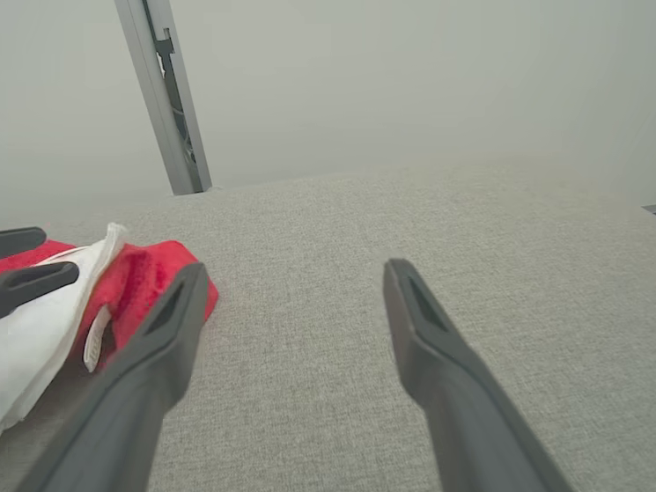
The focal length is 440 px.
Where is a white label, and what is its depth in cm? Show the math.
Location: (92, 353)
Endpoints: (87, 369), (103, 305)
Size in pixels = √((103 − 87)² + (369 − 305)²) = 66 px
Physical size ≈ 3.7 cm
Distance from the camera = focal length × physical size / size in pixels = 440 × 3.7 / 66 = 24.7 cm
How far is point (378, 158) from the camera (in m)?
0.745
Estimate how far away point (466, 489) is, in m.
0.061
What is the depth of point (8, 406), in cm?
20.0
